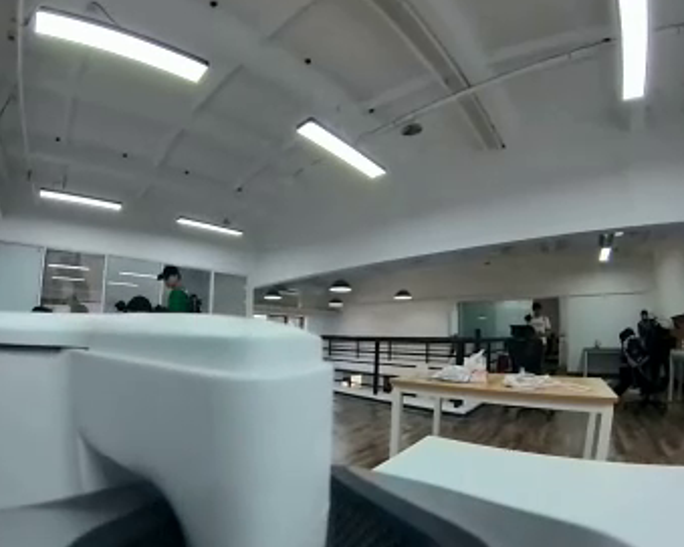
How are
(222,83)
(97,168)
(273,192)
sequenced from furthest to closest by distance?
1. (273,192)
2. (97,168)
3. (222,83)

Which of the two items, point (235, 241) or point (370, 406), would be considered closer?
point (370, 406)

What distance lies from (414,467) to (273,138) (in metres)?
4.126

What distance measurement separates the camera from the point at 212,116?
3.293m

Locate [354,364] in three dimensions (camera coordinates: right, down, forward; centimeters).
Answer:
(23.0, 152.7, 501.6)

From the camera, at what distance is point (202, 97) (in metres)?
2.975

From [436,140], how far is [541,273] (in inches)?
125.00

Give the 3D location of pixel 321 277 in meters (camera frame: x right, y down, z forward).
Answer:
(-0.360, 0.069, 5.529)

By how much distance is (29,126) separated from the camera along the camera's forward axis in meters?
2.581

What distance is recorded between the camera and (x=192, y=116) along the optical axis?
3.248 meters

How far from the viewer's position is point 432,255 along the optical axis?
4.157 meters

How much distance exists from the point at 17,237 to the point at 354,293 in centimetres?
594.7

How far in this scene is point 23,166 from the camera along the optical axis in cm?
302.9

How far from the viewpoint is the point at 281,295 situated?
581.5 centimetres

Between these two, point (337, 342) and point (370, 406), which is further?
point (337, 342)

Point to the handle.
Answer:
(241, 497)

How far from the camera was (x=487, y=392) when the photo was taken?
1.319 meters

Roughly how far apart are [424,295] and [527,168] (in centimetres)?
299.4
